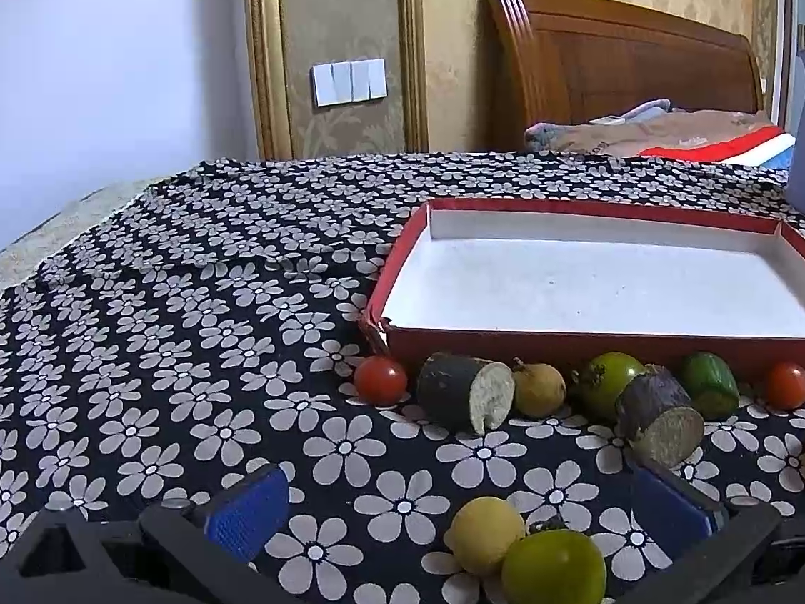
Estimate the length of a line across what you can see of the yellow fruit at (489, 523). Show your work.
True size ≈ 2.8 cm
Edges: (458, 564), (507, 501)
Apparent size = √((507 − 458)² + (564 − 501)²) = 80 px
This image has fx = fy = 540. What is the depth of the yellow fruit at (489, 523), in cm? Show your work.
Distance = focal length × true size ÷ apparent size = 540 × 2.8 ÷ 80 = 18.9 cm
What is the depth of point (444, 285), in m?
0.38
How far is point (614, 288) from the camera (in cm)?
36.9
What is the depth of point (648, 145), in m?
1.19
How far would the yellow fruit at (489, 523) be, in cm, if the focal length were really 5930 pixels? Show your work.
Distance = focal length × true size ÷ apparent size = 5930 × 2.8 ÷ 80 = 207.6 cm
